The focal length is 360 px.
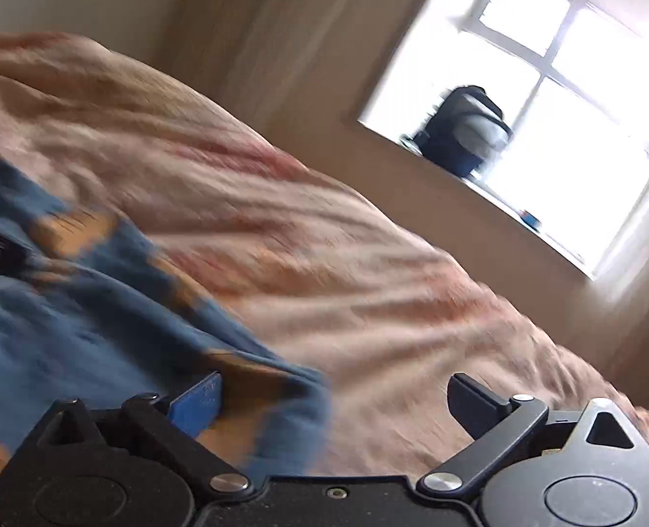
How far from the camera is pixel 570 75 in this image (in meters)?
1.62

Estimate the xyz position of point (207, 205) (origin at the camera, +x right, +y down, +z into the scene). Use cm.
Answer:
(-9.4, -4.8, 28.1)

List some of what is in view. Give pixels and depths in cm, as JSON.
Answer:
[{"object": "bedspread", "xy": [333, 246], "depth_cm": 30.2}, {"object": "pants", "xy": [64, 319], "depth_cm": 14.0}]

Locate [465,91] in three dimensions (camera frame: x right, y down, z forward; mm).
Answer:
(630, -794, 1444)

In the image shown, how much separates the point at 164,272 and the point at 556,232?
2243mm

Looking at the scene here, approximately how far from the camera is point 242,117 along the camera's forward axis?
1.60 meters

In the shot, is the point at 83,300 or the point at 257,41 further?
the point at 257,41

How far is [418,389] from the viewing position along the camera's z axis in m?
0.22

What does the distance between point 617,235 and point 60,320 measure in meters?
2.29

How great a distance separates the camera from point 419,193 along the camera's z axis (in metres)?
1.49

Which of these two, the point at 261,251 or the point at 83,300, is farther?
the point at 261,251

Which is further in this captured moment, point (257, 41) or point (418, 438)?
point (257, 41)

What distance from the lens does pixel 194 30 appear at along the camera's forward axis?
5.244ft

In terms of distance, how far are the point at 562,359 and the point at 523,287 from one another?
1.19 meters

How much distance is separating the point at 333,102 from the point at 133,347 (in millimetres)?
1606

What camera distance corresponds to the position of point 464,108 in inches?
54.99

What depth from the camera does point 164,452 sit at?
0.196ft

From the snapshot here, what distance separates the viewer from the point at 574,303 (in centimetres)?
126.0
